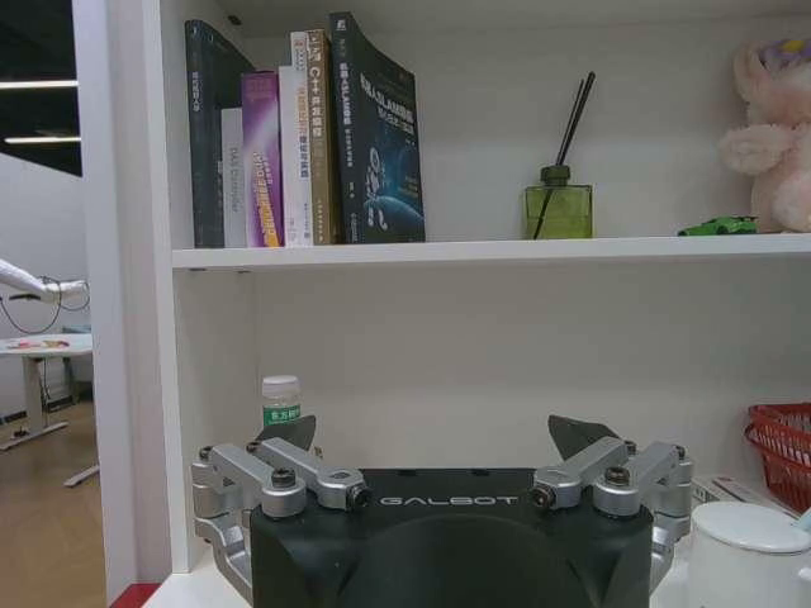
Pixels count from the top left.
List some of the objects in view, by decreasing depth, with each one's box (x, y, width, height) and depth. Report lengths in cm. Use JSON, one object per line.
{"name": "white table", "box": [0, 334, 99, 152], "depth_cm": 279.4}
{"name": "green glass diffuser bottle", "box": [525, 165, 68, 74], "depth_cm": 68.0}
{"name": "red plastic basket", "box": [745, 403, 66, 110], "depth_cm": 62.9}
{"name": "pink plush toy", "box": [720, 41, 91, 192], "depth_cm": 62.5}
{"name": "book", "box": [329, 13, 96, 230], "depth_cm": 59.9}
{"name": "book", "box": [220, 108, 27, 139], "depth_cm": 57.1}
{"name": "book", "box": [185, 20, 68, 227], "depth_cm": 56.1}
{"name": "book", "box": [242, 71, 42, 176], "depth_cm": 55.7}
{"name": "book", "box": [279, 66, 33, 181], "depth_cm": 55.1}
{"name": "white capped bottle", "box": [262, 375, 38, 53], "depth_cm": 53.7}
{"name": "book", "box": [307, 29, 35, 215], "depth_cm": 53.5}
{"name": "book", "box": [290, 32, 23, 214], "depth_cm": 49.2}
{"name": "green toy car", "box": [678, 217, 79, 19], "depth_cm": 45.8}
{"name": "white ceramic mug", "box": [688, 502, 123, 106], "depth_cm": 38.6}

